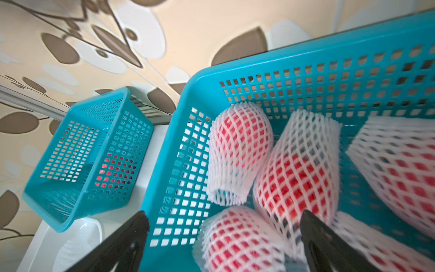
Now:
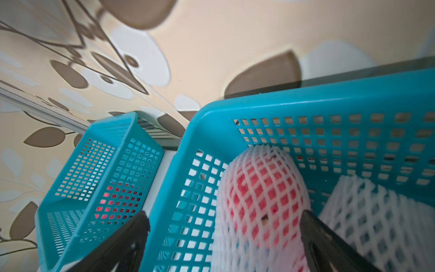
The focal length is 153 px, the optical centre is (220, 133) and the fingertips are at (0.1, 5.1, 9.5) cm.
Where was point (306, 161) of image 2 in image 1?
[274, 113]
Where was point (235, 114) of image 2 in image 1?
[222, 76]
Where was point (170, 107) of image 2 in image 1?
[162, 80]
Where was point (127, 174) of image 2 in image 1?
[122, 149]
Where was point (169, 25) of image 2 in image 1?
[170, 3]
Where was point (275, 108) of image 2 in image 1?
[253, 67]
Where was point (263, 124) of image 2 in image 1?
[242, 83]
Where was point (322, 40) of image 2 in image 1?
[278, 19]
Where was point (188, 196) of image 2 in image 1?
[183, 157]
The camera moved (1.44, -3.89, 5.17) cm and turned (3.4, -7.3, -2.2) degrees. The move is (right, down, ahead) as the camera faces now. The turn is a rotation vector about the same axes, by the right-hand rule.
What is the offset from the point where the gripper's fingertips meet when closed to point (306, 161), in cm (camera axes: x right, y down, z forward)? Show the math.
Match in image 1: (274, 113)
Lens distortion: small, but non-square pixels can throw off triangulation
Depth by eye: about 16.1 cm
Right of the camera: about 9.1 cm
Down from the camera: about 2.8 cm
Offset = (right, down, depth) - fingertips = (9.1, 2.8, 16.1) - (0.1, 5.1, 9.5) = (9.0, -2.3, 6.6) cm
Between the fingers? no
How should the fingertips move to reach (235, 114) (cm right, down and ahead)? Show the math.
Match in image 1: (222, 76)
Lens distortion: small, but non-square pixels can throw off triangulation
Depth by eye: about 14.8 cm
Right of the camera = (x - centre x) * depth / focal length = (235 - 220) * 14.8 / 153 = 1.5 cm
Down from the camera = (y - centre y) * depth / focal length = (114 - 133) * 14.8 / 153 = -1.8 cm
Offset = (right, down, depth) - fingertips = (1.5, -1.8, 14.8) - (0.1, 5.1, 9.5) = (1.4, -6.9, 5.3) cm
Between the fingers? no
